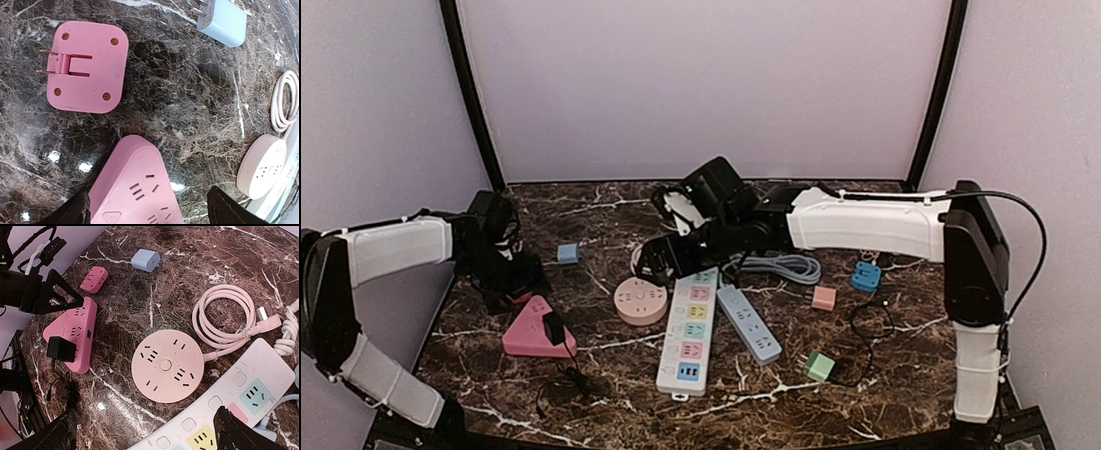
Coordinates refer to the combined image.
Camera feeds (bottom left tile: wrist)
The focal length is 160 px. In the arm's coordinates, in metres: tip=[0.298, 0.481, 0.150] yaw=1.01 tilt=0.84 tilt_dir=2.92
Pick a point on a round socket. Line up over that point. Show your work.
Round socket: pixel (167, 365)
Going straight down, the gripper lands at: (178, 403)
Offset right in the picture ≈ -0.008 m
Offset up in the picture ≈ 0.053 m
Picture right, in the arm's axes = (cos(yaw), sin(yaw)) = (cos(1.01), sin(1.01)) = (0.532, 0.847)
Picture up, in the arm's axes = (-sin(yaw), cos(yaw)) = (-0.847, 0.532)
Move = offset right × picture right + offset up × picture up = -0.008 × (0.532, 0.847) + 0.053 × (-0.847, 0.532) = (-0.049, 0.021) m
Target = tip + move = (0.298, 0.481) + (-0.049, 0.021) = (0.249, 0.502) m
Length of the move = √((-0.049)² + 0.021²) = 0.053 m
Lined up before moving (within 0.02 m)? 0.053 ≥ 0.02, so no
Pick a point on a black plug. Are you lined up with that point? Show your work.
Black plug: pixel (61, 349)
Going straight down, the gripper lands at: (178, 403)
Offset right in the picture ≈ -0.167 m
Offset up in the picture ≈ 0.077 m
Picture right, in the arm's axes = (cos(yaw), sin(yaw)) = (cos(1.01), sin(1.01)) = (0.532, 0.847)
Picture up, in the arm's axes = (-sin(yaw), cos(yaw)) = (-0.847, 0.532)
Move = offset right × picture right + offset up × picture up = -0.167 × (0.532, 0.847) + 0.077 × (-0.847, 0.532) = (-0.154, -0.100) m
Target = tip + move = (0.298, 0.481) + (-0.154, -0.100) = (0.144, 0.381) m
Length of the move = √((-0.154)² + (-0.100)²) = 0.184 m
Lined up (within 0.02 m)? 0.184 ≥ 0.02, so no
